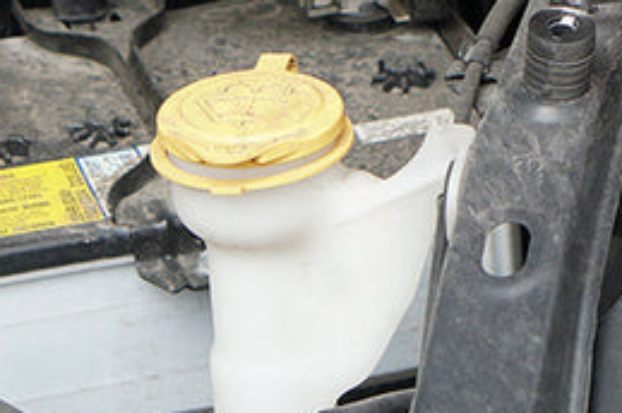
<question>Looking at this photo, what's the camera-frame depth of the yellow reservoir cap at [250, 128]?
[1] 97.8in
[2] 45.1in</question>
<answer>[2] 45.1in</answer>
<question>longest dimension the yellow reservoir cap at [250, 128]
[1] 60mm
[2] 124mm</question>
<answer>[1] 60mm</answer>
